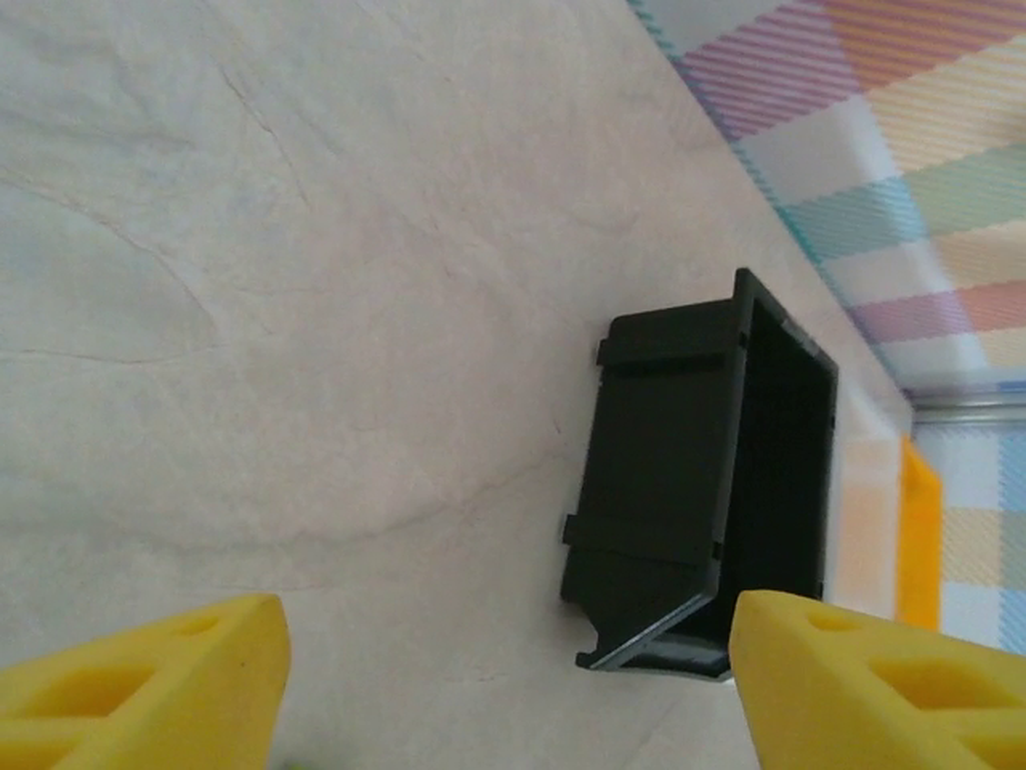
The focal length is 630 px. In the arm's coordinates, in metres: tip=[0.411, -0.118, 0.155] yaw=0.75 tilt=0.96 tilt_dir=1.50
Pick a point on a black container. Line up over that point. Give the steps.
Black container: pixel (691, 466)
Where the gripper would land: (179, 551)
Error right in the picture ≈ 0.175 m
Error up in the picture ≈ 0.025 m
Picture right, in the arm's axes = (cos(yaw), sin(yaw)) = (cos(0.75), sin(0.75)) = (0.732, 0.682)
Picture up, in the arm's axes = (-sin(yaw), cos(yaw)) = (-0.682, 0.732)
Move = error right * picture right + error up * picture up = 0.175 * (0.732, 0.682) + 0.025 * (-0.682, 0.732) = (0.111, 0.138) m
Goal = tip + move = (0.411, -0.118) + (0.111, 0.138) = (0.522, 0.020) m
Distance to move = sqrt(0.111^2 + 0.138^2) = 0.177 m
Lined up before moving (within 0.02 m)? 0.177 >= 0.02, so no
